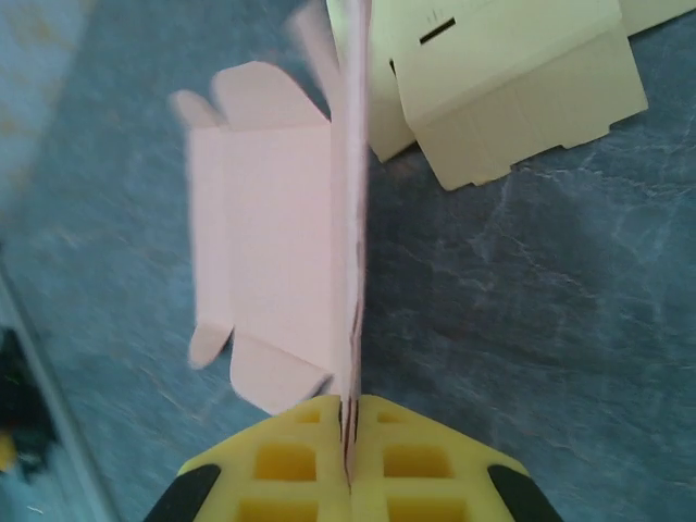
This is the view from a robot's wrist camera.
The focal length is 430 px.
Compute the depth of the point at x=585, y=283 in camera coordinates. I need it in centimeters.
Approx. 19.0 centimeters.
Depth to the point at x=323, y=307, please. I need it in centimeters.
Approx. 25.2 centimeters.
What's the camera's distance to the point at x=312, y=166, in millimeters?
Approx. 261 millimeters.
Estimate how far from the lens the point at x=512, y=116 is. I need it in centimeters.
Approx. 19.9 centimeters.
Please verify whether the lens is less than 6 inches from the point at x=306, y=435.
Yep.
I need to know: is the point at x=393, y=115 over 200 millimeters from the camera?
Yep.
